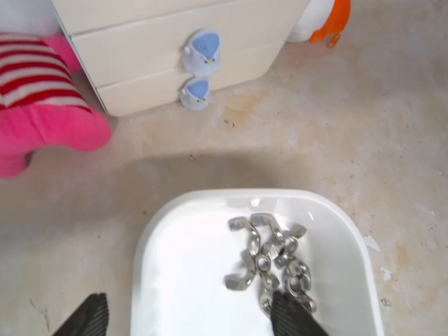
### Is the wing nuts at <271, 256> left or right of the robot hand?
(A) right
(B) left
A

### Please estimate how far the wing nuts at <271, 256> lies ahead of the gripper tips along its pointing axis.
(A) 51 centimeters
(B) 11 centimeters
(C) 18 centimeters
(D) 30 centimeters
B

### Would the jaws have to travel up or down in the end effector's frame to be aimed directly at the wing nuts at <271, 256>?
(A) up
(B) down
B

